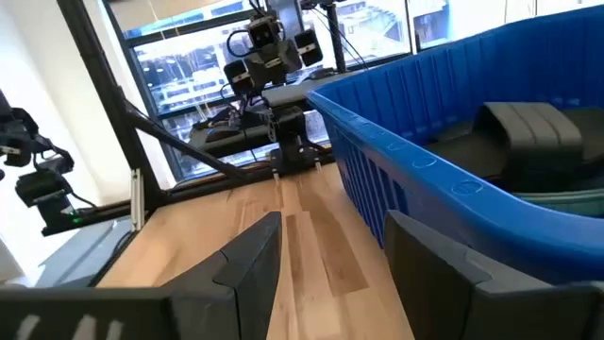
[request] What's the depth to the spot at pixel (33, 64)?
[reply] approx. 260.1 centimeters
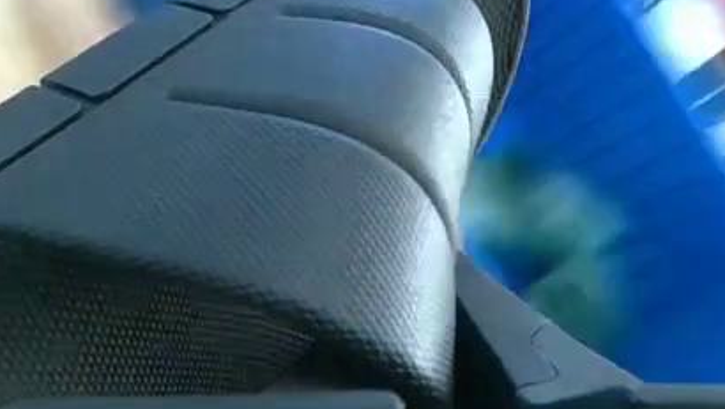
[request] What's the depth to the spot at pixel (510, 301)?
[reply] approx. 8.3 centimeters
